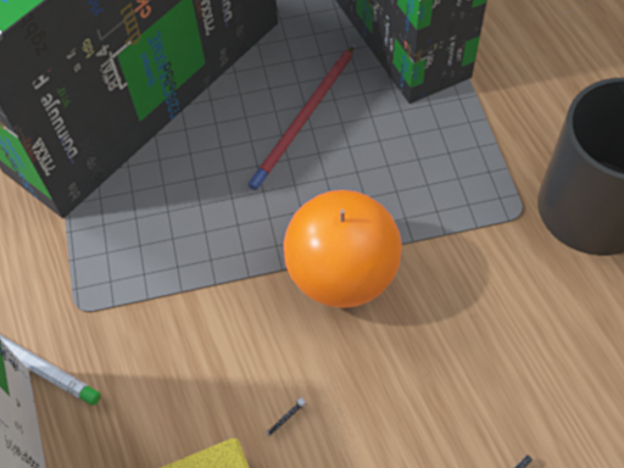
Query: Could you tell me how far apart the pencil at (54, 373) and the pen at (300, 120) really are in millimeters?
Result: 232
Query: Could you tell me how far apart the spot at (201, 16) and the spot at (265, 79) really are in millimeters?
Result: 75
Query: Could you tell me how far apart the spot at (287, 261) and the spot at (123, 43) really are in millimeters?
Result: 164
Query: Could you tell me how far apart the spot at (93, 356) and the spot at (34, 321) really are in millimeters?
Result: 46
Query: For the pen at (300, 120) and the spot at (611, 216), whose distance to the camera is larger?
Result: pen at (300, 120)
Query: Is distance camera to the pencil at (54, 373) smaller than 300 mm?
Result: no
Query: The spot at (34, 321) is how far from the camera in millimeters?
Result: 523
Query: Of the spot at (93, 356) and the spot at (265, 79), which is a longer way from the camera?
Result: spot at (265, 79)
